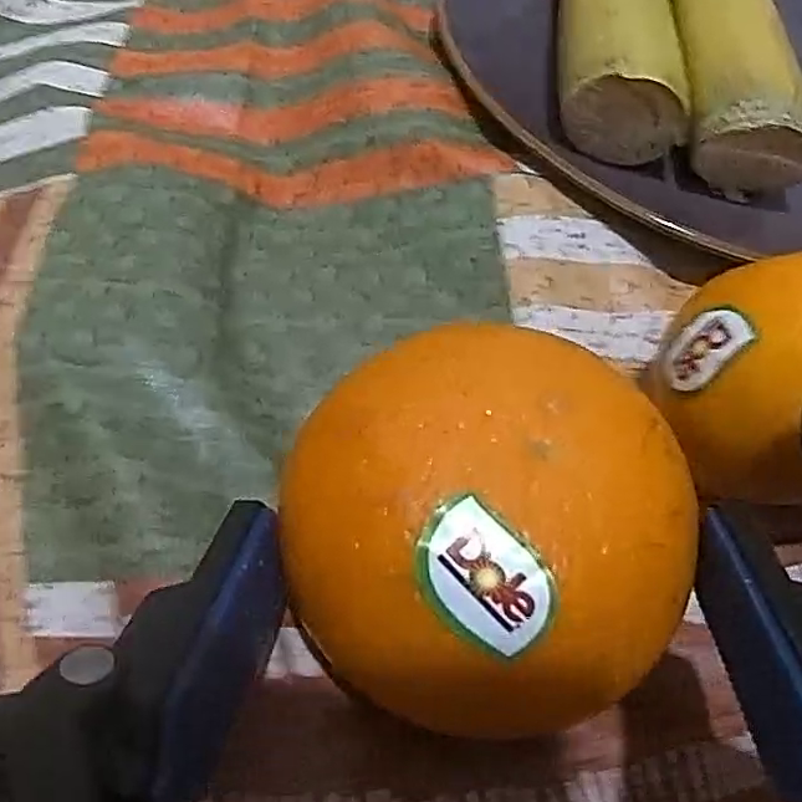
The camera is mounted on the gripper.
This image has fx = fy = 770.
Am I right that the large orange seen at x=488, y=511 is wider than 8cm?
no

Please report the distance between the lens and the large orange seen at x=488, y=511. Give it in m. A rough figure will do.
It's roughly 0.10m from the lens.

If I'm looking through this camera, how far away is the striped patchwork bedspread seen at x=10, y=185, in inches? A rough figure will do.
Estimated at 6in.

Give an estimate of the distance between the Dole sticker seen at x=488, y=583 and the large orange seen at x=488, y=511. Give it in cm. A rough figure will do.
1cm

